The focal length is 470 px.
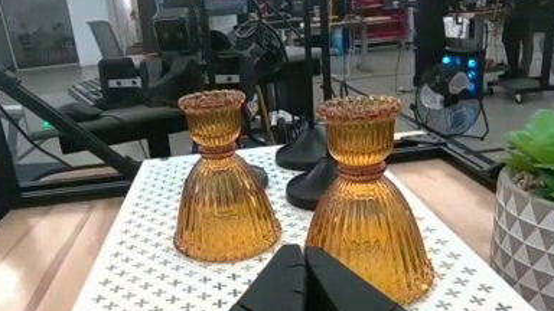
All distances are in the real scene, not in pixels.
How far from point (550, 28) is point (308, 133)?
5.340 m

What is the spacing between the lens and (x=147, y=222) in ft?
1.074

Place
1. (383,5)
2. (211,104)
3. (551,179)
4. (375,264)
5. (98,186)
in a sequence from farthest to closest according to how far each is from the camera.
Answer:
1. (383,5)
2. (98,186)
3. (551,179)
4. (211,104)
5. (375,264)

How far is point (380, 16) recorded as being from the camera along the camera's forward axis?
5297 mm

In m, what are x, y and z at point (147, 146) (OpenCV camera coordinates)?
(-0.310, -0.022, 1.116)

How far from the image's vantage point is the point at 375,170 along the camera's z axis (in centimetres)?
22.7

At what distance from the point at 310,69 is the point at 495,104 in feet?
13.353

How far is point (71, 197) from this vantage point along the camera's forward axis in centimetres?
77.0

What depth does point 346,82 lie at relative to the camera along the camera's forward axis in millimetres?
5033

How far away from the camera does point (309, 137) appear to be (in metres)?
0.438

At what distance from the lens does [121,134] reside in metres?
1.055

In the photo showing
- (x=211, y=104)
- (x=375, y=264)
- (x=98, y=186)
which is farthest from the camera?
(x=98, y=186)

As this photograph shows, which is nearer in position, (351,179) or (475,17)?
(351,179)

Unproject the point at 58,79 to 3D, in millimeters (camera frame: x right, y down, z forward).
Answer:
(-2099, -724, 4459)

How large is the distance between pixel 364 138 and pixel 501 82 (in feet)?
17.904

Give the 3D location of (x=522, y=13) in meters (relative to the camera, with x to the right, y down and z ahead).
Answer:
(2.474, -1.423, 4.891)

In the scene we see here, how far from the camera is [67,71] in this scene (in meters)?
4.581

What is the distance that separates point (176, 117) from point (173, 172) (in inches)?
27.96

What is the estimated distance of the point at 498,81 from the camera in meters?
5.107

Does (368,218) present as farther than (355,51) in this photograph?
No

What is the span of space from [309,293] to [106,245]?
0.245 m

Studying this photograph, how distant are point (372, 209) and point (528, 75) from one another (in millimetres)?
5566

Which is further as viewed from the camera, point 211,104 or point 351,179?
point 211,104
